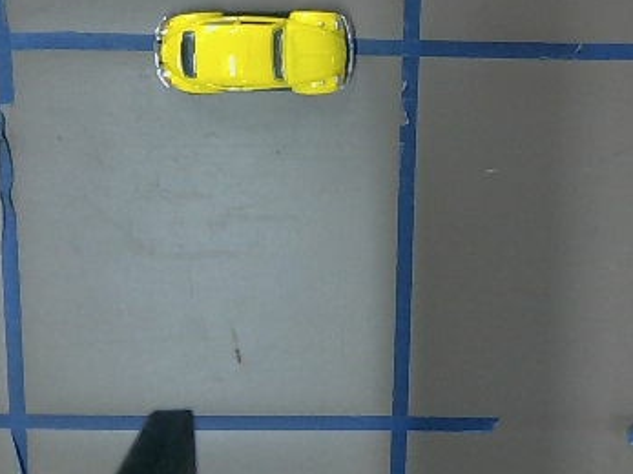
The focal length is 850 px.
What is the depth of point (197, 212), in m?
0.518
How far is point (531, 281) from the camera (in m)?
0.531
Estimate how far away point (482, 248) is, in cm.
52.7
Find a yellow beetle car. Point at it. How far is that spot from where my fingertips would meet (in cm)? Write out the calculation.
Where the fingertips would meet: pixel (446, 430), depth ~ 16.0 cm
Yellow beetle car: pixel (207, 51), depth ~ 46.6 cm
Forward = object depth - fingertip depth = 46.6 - 16.0 = 30.6 cm
Right of the fingertips ~ -10.8 cm
Down from the fingertips ~ -9.9 cm
Total distance = sqrt(forward**2 + right**2 + down**2) = sqrt(30.6**2 + (-10.8)**2 + (-9.9)**2) = 33.9 cm
